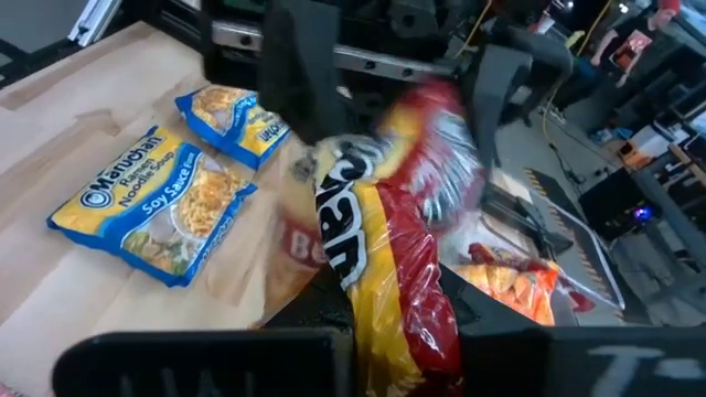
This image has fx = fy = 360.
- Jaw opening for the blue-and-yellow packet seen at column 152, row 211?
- My estimate is 11.1 cm.
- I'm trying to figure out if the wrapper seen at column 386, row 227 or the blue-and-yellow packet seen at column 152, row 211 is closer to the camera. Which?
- The wrapper, it seems.
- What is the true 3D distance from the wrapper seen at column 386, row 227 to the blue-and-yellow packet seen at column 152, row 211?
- Roughly 26.8 cm in a straight line.
